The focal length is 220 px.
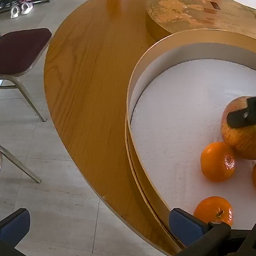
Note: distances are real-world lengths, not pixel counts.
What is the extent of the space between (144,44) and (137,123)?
21.3 cm

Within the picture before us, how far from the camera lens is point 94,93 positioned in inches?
13.51

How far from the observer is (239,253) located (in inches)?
2.45

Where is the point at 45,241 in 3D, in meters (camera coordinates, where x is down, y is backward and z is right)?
(0.534, -0.866, -0.387)

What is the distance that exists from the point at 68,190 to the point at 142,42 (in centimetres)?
83.1

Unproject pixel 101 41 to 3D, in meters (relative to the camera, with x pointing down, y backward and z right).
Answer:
(-0.183, -0.429, -0.052)

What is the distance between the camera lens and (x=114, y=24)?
47.1 centimetres

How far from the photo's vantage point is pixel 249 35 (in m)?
0.395

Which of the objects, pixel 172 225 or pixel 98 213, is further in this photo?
pixel 98 213

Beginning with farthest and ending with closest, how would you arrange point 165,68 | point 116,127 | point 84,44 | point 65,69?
1. point 84,44
2. point 65,69
3. point 165,68
4. point 116,127

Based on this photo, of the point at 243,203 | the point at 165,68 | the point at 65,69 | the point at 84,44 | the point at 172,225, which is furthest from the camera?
the point at 84,44

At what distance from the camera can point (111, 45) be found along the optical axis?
41.9 cm

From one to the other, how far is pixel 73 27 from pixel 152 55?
0.931ft

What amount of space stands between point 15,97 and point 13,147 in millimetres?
414

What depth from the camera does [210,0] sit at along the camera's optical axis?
19.15 inches

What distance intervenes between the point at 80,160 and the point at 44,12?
8.309ft

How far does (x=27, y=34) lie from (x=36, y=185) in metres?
0.866

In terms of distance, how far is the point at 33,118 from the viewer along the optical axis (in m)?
1.260

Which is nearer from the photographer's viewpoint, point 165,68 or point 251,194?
point 251,194

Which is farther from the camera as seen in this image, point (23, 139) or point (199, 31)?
point (23, 139)

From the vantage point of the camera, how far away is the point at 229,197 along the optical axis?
9.21 inches

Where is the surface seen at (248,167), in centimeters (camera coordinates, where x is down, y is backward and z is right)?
(4.6, -25.5, 16.3)

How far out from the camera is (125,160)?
27.5 centimetres
